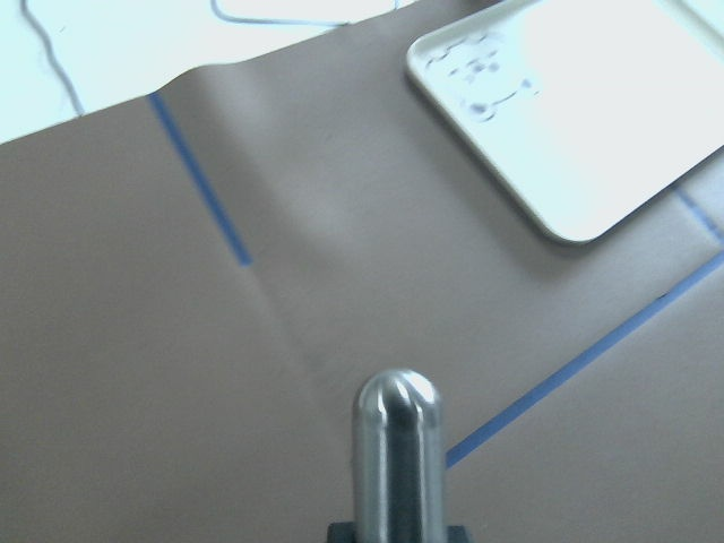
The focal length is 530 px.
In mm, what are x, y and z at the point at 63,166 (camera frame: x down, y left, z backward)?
(-84, 233, -409)

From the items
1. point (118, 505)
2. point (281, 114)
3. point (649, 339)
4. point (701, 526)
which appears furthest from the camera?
point (281, 114)

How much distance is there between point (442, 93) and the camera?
19.10 inches

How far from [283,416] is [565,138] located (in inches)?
13.72

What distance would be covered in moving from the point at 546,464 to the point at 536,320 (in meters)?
0.11

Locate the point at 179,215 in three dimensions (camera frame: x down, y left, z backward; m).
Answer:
(-0.045, 0.141, -0.405)

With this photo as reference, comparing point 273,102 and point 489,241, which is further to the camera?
point 273,102

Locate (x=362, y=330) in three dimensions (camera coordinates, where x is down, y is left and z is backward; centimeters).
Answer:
(4.1, 0.0, -38.7)

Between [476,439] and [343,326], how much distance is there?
0.402 feet

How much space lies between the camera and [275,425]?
352 mm

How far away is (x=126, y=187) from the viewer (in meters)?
0.41

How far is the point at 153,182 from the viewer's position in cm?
41.4

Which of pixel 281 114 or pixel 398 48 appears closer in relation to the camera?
pixel 281 114

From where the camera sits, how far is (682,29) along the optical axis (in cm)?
56.3

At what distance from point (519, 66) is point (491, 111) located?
0.223ft

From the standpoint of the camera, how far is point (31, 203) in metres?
0.39

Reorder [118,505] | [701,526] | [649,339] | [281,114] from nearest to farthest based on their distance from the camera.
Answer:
[118,505], [701,526], [649,339], [281,114]

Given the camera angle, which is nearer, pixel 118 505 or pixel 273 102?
pixel 118 505

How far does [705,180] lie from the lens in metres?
0.49

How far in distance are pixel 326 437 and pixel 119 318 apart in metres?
0.17

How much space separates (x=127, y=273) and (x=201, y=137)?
0.430 ft

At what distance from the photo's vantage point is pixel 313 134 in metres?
0.45

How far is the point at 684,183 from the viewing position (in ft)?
1.59
